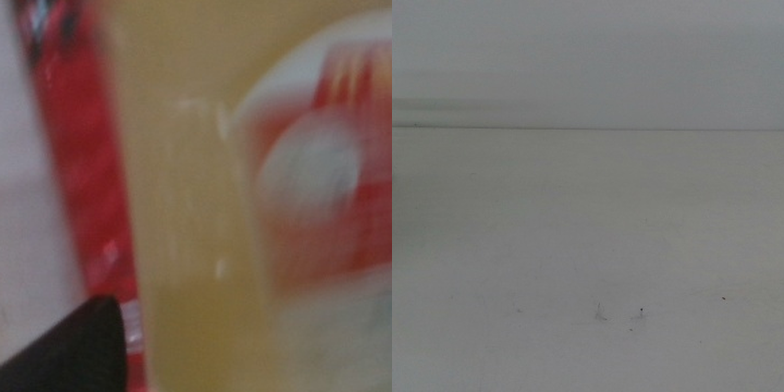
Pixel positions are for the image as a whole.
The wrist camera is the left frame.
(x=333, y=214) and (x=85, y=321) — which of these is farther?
(x=333, y=214)

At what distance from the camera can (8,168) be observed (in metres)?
0.20

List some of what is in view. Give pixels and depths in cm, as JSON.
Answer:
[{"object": "red can", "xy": [60, 113], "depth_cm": 20.2}, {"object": "yellow juice bottle", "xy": [315, 194], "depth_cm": 19.6}]

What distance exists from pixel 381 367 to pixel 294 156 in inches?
3.00

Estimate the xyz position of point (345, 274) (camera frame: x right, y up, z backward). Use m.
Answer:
(0.049, -0.026, -0.196)

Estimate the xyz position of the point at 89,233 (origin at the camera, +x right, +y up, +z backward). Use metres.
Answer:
(-0.034, -0.012, -0.210)

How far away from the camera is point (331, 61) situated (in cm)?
19.6

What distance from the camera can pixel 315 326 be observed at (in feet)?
0.65

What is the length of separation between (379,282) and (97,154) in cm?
10.1

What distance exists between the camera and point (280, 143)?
7.74 inches

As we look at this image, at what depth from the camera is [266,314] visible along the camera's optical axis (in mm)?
198

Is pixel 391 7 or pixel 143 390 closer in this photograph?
pixel 391 7

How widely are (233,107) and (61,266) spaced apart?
77mm

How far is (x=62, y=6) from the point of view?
0.636ft

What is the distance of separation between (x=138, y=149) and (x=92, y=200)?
2.3 cm

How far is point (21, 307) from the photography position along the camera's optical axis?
0.21 m

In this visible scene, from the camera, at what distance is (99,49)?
19.6 centimetres
